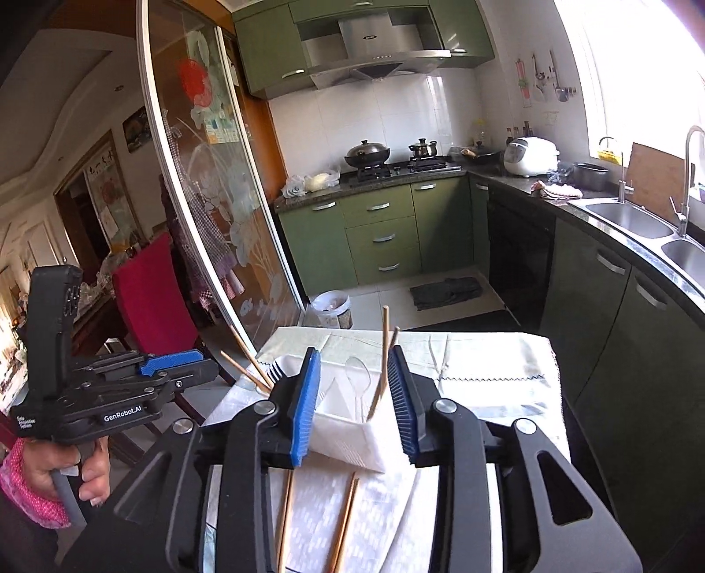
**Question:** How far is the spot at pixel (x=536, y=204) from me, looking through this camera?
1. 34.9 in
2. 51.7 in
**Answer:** 1. 34.9 in

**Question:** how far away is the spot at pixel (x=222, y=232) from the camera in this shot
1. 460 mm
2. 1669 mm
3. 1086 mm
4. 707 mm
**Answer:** 3. 1086 mm

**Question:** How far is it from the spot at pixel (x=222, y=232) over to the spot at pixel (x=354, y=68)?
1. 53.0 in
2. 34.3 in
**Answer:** 1. 53.0 in

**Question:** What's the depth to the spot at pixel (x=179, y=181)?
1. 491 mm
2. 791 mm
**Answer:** 2. 791 mm

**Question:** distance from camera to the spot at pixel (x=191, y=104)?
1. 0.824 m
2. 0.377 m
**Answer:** 1. 0.824 m

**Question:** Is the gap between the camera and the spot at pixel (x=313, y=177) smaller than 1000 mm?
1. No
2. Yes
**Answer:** 1. No

